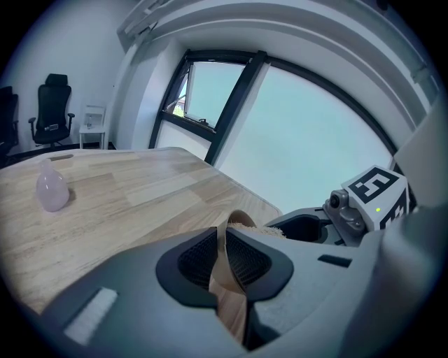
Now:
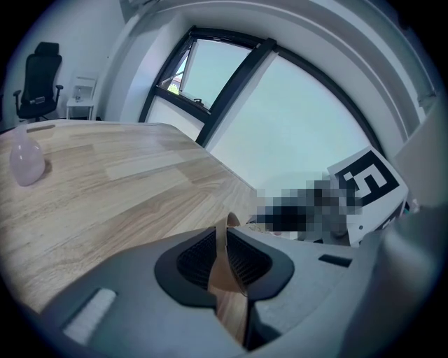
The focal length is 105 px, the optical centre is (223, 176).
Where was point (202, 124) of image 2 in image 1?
[209, 142]
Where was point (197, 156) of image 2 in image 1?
[208, 175]
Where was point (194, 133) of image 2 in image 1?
[202, 153]
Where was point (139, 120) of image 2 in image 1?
[150, 144]
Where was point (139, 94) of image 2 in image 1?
[147, 120]
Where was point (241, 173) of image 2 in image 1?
[252, 186]
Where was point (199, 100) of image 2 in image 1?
[204, 120]
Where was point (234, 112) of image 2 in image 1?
[237, 128]
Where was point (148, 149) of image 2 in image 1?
[163, 174]
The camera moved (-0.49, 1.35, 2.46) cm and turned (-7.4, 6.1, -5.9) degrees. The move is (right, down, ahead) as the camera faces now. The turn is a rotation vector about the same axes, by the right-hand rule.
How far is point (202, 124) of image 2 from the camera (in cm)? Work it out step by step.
In image 1: (209, 142)
Lens distortion: too large to triangulate
Depth by eye ≈ 88.1 cm
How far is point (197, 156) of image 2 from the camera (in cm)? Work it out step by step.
In image 1: (208, 175)
Lens distortion: small
Without the rotation = (208, 175) rotated by (7.4, -6.1, 5.9) degrees = (197, 159)
Parallax in y = 159 - 156 = 3 px, too small to triangulate
Depth by eye ≈ 48.3 cm
